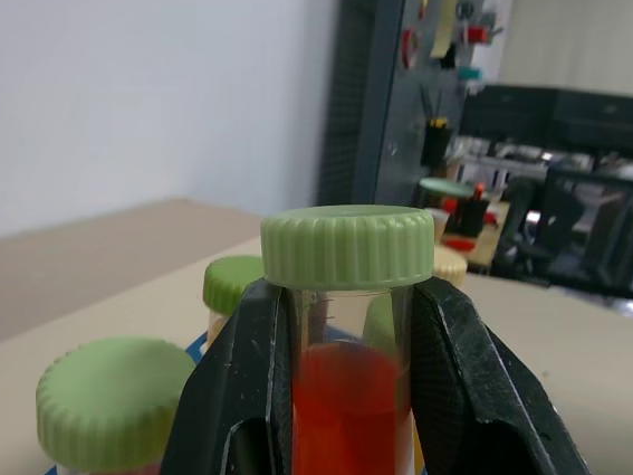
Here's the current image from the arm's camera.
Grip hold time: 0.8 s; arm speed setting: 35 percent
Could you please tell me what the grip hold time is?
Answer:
The grip hold time is 0.8 s.
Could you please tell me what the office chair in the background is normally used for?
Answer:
An office chair is normally used for sitting at a desk while working.
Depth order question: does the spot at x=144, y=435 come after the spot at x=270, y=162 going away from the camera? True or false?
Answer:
False.
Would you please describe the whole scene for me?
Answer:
A black gripper is at a clear container with red contents and a green ribbed lid, above a pale tabletop. Other lidded containers are nearby, including ones with green lids. In the blurry background there is a dark panel with items on it, a dark chair and another work area.
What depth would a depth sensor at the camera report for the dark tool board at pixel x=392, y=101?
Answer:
Roughly 100.9 centimetres from the viewpoint.
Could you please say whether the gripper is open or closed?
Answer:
The gripper is closed around a clear container.
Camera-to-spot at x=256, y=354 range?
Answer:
I'd say 6.5 centimetres.
